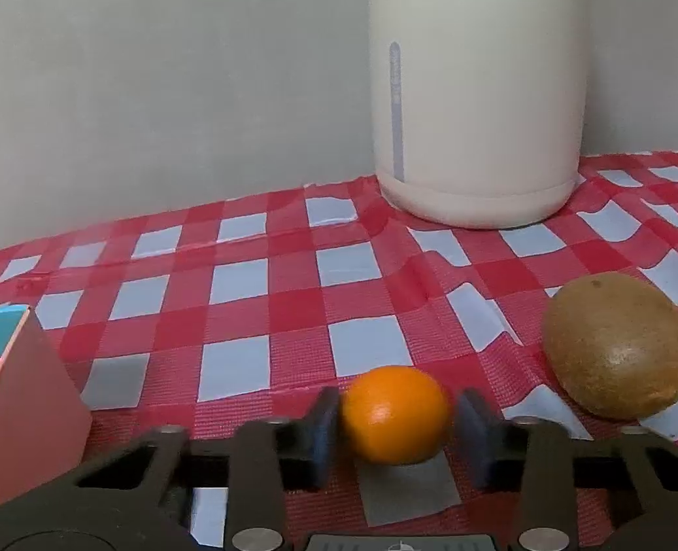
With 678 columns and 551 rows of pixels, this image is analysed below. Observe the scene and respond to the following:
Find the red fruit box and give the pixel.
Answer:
(13, 419)

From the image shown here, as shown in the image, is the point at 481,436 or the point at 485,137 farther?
the point at 485,137

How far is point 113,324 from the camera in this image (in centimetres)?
22.3

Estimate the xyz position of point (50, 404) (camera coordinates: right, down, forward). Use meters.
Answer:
(-0.099, 0.042, 0.140)

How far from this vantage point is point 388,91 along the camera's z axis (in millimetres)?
243

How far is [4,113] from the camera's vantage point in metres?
0.304

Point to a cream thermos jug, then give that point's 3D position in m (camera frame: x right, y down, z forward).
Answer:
[480, 39], at (0.063, -0.109, 0.200)

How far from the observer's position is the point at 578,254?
0.229m

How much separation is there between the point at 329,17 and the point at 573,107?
0.177 m

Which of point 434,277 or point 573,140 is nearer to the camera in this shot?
point 434,277

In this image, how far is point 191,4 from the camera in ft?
0.951

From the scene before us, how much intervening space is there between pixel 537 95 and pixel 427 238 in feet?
0.307

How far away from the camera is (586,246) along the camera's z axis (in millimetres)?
233

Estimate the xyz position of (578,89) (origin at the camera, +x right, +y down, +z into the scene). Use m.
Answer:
(0.127, -0.103, 0.229)

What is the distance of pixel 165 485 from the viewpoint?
0.249ft

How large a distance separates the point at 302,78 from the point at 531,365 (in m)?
0.256

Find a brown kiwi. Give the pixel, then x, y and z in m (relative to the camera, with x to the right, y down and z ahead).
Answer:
(621, 345), at (0.086, 0.022, 0.131)

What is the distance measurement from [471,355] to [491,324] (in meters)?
0.016

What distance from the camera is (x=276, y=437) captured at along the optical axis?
100mm

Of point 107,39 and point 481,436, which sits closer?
point 481,436
